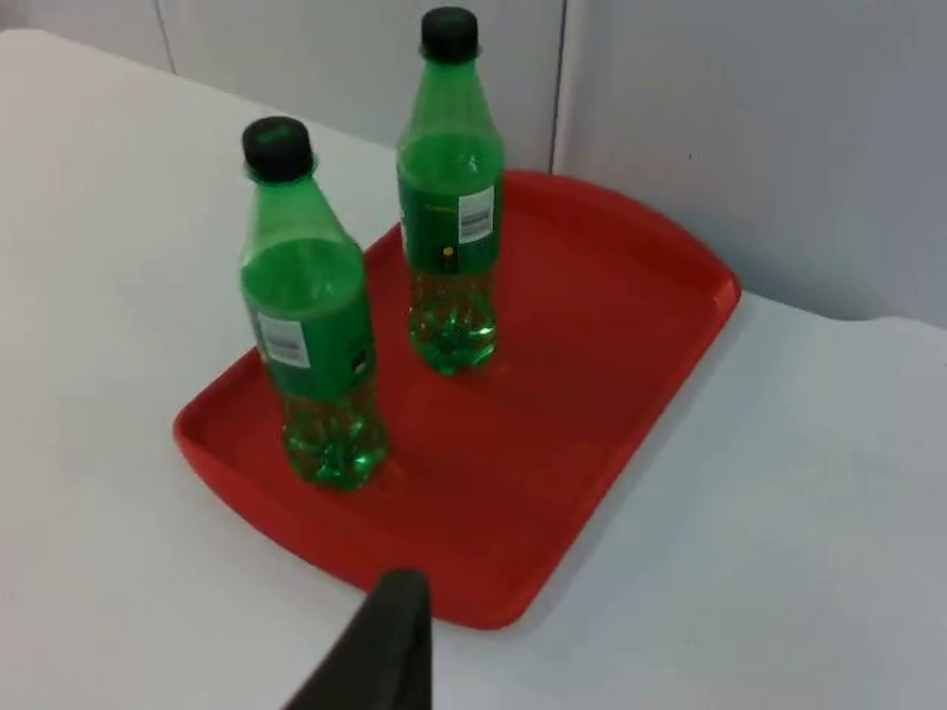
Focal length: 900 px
the bottle at 301,266, width
(Unit: centimeters)
Answer: 5.8cm
Measure the red tray at 508,451 to the bottle at 301,266, straight line. (Unit: centimeters)
Answer: 20.4cm
The red tray at 508,451 — depth (centimeters)?
Answer: 57.1cm
